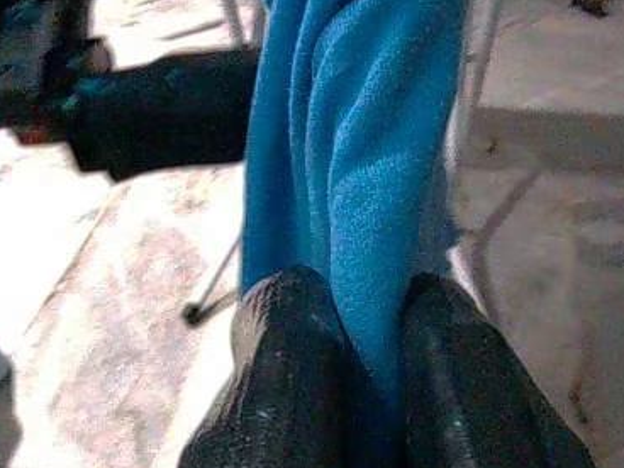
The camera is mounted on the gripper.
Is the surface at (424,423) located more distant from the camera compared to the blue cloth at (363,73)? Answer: No
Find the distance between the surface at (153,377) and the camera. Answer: 103 cm
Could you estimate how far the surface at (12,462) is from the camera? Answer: 93 cm
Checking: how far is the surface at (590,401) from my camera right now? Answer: 98 cm
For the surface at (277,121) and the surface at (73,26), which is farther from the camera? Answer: The surface at (73,26)
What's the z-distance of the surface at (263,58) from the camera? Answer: 10 cm
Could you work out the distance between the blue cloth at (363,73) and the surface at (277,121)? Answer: 2 cm
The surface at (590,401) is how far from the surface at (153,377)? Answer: 64 cm
